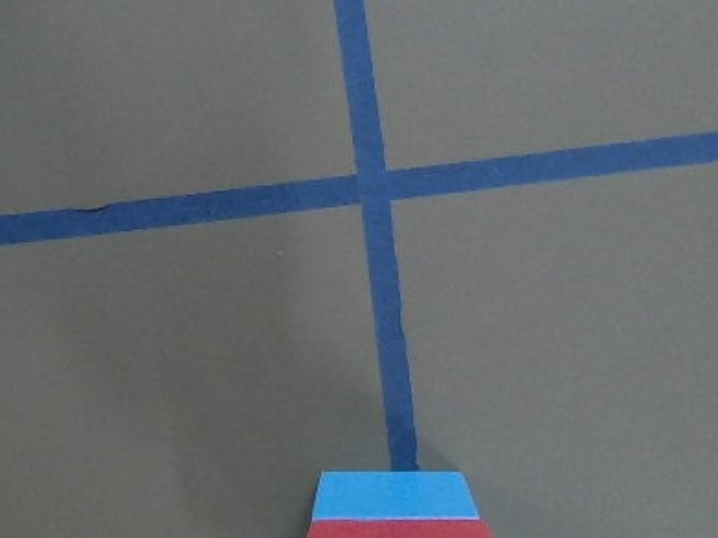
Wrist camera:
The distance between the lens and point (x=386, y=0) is 28.8 cm.
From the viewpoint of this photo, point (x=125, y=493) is 29.2 cm away.
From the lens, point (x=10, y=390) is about 29.1 cm away.
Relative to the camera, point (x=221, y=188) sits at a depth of 29.0 cm.
